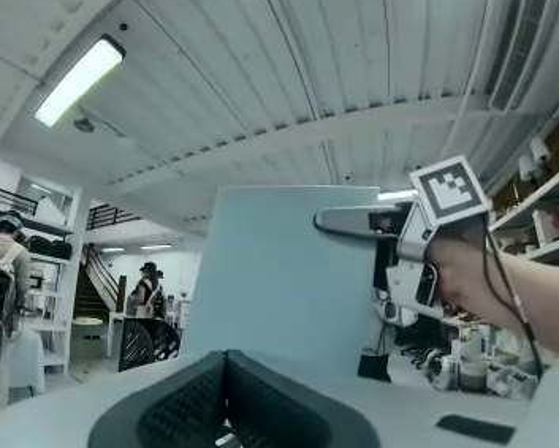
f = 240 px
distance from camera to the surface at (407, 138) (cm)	267
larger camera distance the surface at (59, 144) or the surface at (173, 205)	surface at (173, 205)
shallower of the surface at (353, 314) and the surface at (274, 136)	surface at (353, 314)
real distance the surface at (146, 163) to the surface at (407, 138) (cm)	332
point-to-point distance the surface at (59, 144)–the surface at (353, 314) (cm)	361
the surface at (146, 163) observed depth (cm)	290
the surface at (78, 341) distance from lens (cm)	244
